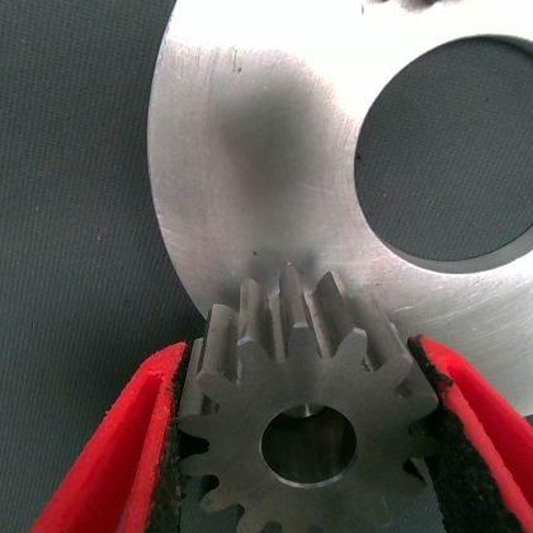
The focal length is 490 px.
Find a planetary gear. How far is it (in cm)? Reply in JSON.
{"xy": [303, 400], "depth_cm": 7.3}
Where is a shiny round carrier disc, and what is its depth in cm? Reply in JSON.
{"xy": [253, 152], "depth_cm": 9.9}
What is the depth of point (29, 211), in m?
0.110
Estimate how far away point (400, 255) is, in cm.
10.9
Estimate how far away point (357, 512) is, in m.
0.080
